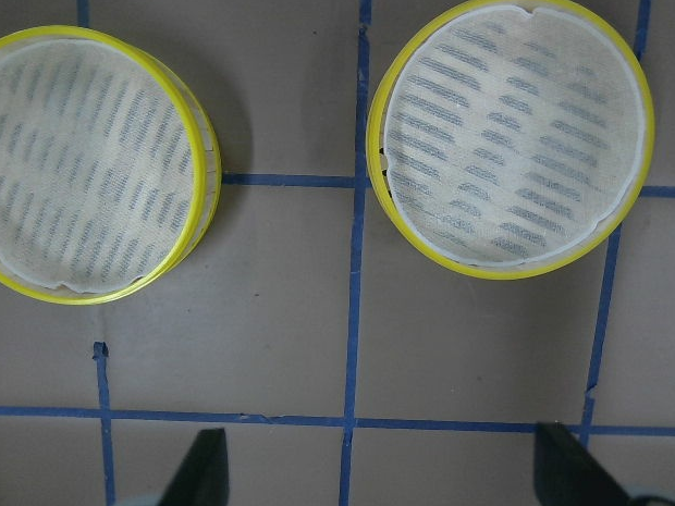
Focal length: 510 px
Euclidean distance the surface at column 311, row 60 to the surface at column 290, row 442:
367 mm.
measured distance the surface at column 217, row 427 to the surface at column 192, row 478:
421 mm.
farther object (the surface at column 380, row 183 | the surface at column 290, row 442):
The surface at column 290, row 442.
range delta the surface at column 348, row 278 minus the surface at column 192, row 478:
360 mm.
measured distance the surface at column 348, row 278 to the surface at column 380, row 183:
113 mm.
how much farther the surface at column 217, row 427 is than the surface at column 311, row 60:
71 mm.
